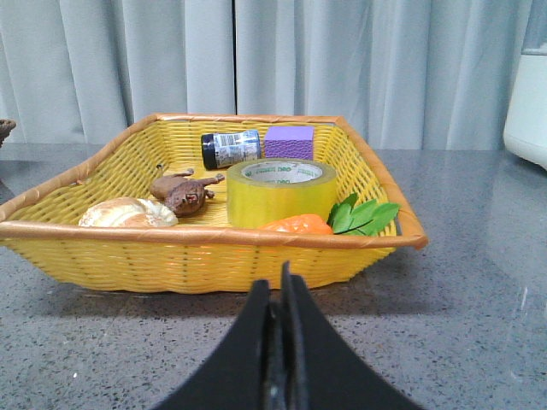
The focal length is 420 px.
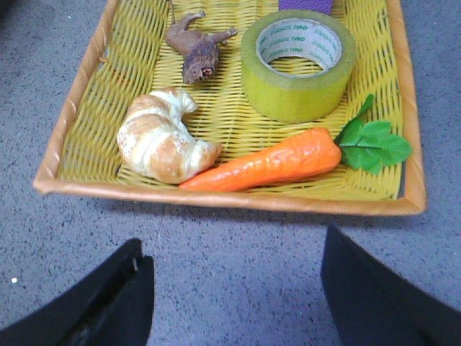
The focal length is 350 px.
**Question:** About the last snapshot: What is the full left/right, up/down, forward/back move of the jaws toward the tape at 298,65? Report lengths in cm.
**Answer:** Move the gripper 7.4 cm to the right, 3.5 cm up and 31.6 cm forward.

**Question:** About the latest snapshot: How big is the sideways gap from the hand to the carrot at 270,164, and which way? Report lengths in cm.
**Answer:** Just about 3.1 cm to the right.

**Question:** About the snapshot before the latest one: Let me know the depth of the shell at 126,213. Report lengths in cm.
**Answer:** 31.3 cm, roughly.

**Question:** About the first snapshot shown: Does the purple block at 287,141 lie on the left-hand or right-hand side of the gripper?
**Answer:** Pretty sure it's right.

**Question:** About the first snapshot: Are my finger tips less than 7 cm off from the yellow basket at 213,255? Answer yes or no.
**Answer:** No.

